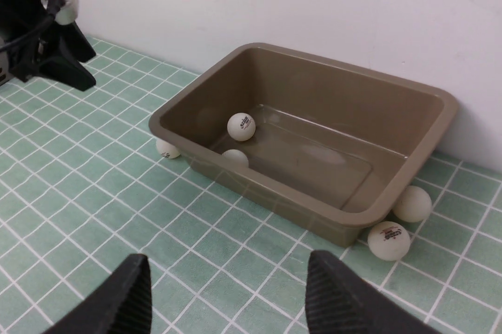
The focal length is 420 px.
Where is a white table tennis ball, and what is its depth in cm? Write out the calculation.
Position in the image: (389, 241)
Edge pixels: (375, 255), (402, 227)
Apparent size = √((402 − 375)² + (255 − 227)²) = 39 px
Real size ≈ 3.9 cm
Distance from the camera = focal length × real size / apparent size = 420 × 3.9 / 39 = 42.0 cm
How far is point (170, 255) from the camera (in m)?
0.49
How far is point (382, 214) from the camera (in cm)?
37.8
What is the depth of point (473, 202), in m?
0.48
